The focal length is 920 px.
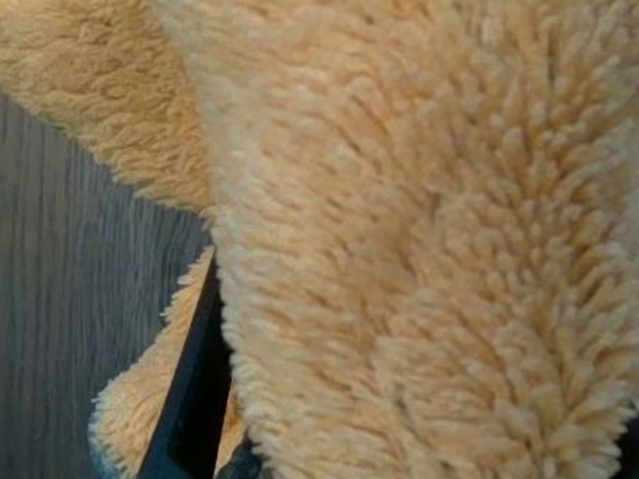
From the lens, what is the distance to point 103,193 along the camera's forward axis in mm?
468

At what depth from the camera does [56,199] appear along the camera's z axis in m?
0.470

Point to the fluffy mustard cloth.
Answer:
[410,145]

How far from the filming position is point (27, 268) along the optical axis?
19.06 inches

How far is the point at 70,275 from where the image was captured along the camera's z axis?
485mm

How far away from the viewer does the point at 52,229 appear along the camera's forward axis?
476 mm
